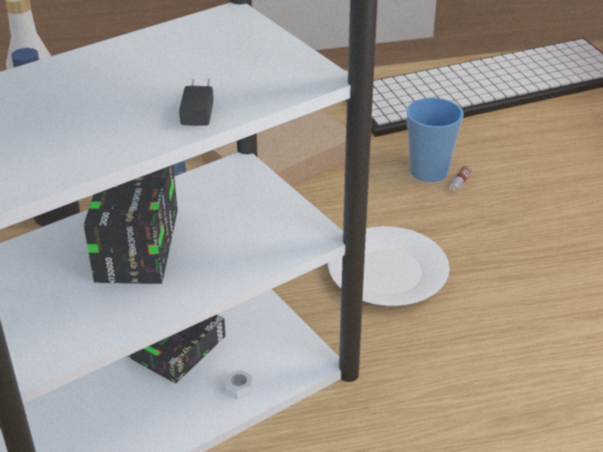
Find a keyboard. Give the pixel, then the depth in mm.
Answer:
(491, 82), 1491 mm

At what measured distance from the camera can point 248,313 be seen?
1.10 meters

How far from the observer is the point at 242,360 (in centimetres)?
104.3

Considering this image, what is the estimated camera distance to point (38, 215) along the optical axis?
48.53 inches

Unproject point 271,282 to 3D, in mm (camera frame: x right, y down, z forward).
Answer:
(-27, 51, 889)

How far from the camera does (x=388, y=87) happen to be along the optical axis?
1.48m

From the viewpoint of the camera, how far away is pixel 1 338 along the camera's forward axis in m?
0.73

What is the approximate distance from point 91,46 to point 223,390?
374mm

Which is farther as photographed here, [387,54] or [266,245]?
[387,54]

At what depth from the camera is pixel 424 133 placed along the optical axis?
125.8cm

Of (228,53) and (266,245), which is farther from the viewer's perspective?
(266,245)

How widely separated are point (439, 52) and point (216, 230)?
263.9cm

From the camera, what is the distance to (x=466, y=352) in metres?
1.07

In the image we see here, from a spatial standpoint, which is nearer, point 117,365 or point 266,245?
point 266,245

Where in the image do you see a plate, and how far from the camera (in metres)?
(399, 267), 1.173 metres

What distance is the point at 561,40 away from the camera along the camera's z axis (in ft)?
11.52

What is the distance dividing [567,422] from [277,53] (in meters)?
0.47

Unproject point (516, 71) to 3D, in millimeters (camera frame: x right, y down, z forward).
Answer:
(332, -239, 1512)

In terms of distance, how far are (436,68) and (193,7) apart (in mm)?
2354
